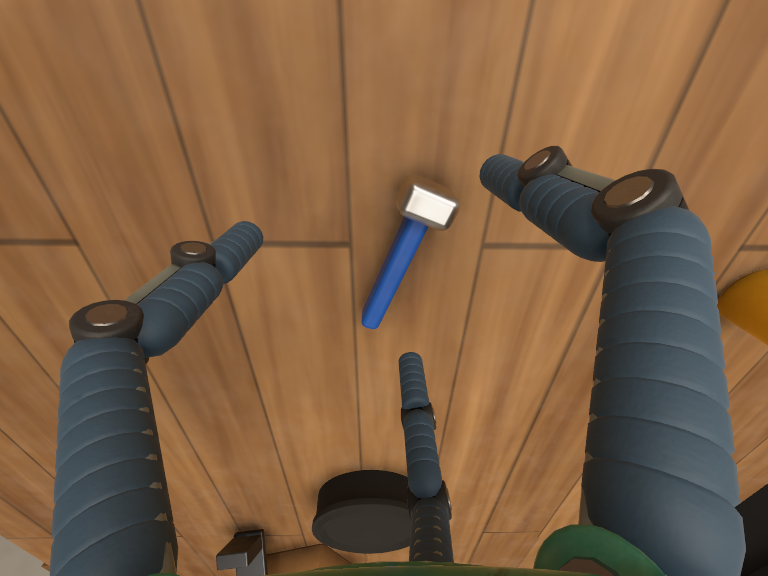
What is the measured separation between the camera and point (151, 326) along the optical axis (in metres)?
0.085

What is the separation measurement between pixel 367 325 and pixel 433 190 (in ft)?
0.448

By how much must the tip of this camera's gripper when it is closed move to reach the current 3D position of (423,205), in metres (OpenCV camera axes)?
(0.028, -0.047, 0.049)

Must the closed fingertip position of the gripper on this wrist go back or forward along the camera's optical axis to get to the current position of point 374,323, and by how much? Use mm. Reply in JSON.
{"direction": "forward", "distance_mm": 119}

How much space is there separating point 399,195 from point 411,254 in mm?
48

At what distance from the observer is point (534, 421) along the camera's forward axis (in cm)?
41.7

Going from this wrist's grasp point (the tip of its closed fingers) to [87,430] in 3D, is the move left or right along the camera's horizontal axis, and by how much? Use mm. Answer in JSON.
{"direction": "left", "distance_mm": 57}

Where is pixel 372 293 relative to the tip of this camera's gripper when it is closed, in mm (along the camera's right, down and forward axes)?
(-11, 16, 113)

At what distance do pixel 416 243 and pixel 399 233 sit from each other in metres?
0.018

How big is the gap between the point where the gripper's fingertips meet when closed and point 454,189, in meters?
0.121

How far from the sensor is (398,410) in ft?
1.311

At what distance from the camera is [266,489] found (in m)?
0.506

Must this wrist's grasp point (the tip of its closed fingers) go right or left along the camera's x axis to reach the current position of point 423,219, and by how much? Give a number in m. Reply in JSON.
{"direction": "right", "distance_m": 0.029}

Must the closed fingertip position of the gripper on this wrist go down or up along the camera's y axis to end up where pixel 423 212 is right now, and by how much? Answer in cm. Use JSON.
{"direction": "up", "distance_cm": 4.3}

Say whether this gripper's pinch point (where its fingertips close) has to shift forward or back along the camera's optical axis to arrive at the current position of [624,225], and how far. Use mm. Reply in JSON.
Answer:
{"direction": "back", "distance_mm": 104}

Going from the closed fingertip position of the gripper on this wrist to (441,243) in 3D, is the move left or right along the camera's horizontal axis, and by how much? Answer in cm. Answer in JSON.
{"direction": "right", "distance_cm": 5.2}

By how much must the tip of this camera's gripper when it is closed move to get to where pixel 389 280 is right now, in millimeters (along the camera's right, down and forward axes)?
(5, 5, 94)

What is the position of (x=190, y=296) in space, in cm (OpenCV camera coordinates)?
(-6.3, 0.3, 9.9)

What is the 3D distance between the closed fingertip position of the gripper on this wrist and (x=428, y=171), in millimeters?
115

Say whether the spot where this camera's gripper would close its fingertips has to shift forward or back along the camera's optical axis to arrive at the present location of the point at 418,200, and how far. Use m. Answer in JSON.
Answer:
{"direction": "forward", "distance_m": 0.047}
